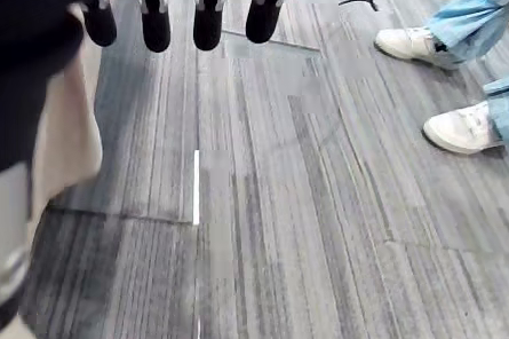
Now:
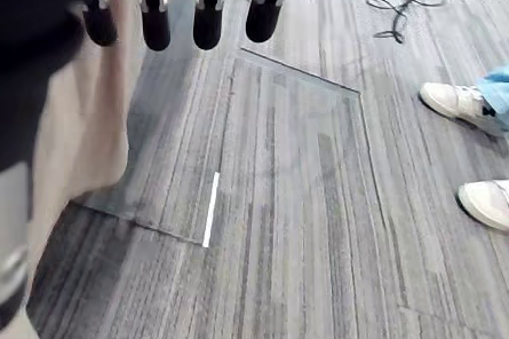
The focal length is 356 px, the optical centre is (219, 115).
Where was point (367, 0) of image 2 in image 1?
on the gripper
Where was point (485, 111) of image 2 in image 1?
on the gripper
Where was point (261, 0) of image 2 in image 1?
on the gripper
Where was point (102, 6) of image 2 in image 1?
on the gripper
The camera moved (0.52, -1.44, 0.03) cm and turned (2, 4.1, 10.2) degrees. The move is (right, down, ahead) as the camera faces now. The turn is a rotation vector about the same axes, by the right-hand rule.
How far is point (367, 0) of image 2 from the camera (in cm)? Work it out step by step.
Same point in image 1: it moves with the camera, so can't triangulate
Depth by eye ≈ 5.8 cm
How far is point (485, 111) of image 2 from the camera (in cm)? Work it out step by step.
Same point in image 1: it moves with the camera, so can't triangulate
Depth by eye ≈ 5.5 cm
